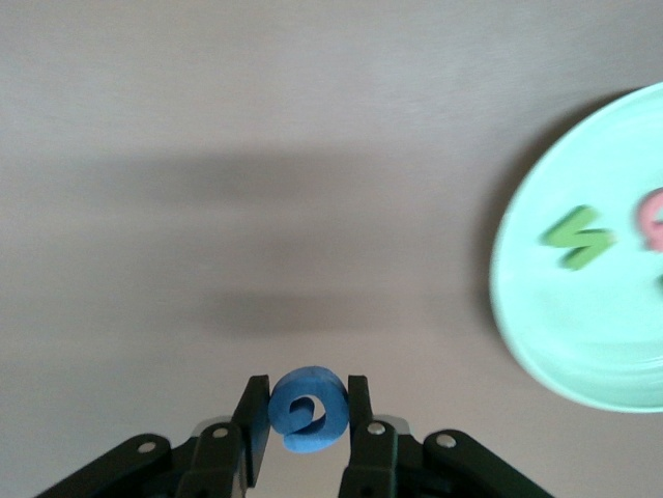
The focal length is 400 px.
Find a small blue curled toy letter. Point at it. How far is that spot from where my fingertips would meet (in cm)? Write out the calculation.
Where the fingertips would meet: at (307, 396), depth ~ 16.4 cm
Small blue curled toy letter: at (308, 409), depth ~ 15.0 cm
Ahead = object depth - fingertip depth = 15.0 - 16.4 = -1.4 cm
Right of the fingertips ~ 0.1 cm
Down from the fingertips ~ 0.0 cm
Total distance = sqrt(ahead**2 + right**2 + down**2) = sqrt((-1.4)**2 + 0.1**2 + 0.0**2) = 1.4 cm
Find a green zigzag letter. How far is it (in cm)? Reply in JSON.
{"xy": [576, 238], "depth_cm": 23.7}
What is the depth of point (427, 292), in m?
0.263
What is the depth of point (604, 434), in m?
0.286
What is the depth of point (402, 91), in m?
0.228
